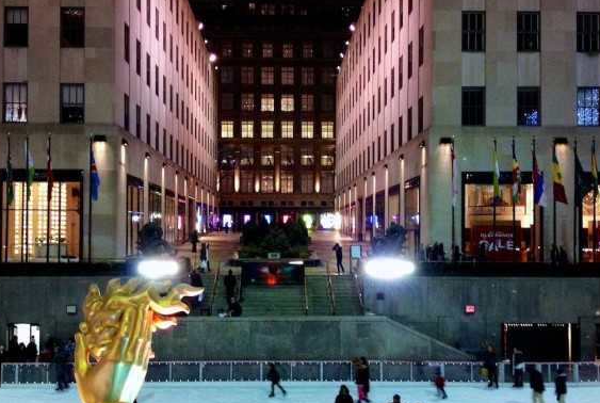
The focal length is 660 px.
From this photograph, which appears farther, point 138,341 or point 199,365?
point 199,365

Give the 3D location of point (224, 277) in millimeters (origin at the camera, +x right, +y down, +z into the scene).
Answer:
(-3291, 3314, 28801)

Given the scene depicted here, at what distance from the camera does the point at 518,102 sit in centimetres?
3529

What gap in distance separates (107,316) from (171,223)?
4698 cm

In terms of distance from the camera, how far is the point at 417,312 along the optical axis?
87.7ft

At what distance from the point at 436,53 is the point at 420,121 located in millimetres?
4375

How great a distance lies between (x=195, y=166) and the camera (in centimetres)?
7304

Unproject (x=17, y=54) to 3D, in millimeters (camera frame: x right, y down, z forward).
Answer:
(-14425, -7485, 33681)

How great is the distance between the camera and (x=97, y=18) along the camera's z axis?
34141 mm

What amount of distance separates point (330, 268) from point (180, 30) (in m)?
35.1

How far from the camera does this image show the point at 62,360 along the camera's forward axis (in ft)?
65.4

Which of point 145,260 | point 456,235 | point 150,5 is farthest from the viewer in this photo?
point 150,5

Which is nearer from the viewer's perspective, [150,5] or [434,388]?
[434,388]

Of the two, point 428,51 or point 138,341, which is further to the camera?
point 428,51

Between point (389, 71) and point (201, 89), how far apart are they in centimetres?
3472

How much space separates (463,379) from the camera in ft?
71.1

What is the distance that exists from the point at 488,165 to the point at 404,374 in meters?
16.5

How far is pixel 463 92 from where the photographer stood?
35309 millimetres

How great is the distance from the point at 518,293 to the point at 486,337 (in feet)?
7.26

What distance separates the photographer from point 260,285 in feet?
95.9

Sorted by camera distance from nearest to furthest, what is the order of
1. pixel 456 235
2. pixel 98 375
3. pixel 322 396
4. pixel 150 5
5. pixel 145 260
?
pixel 98 375 → pixel 322 396 → pixel 145 260 → pixel 456 235 → pixel 150 5

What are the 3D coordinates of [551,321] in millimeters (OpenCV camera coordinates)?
(10202, 4864, 27048)

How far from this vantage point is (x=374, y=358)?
23992mm
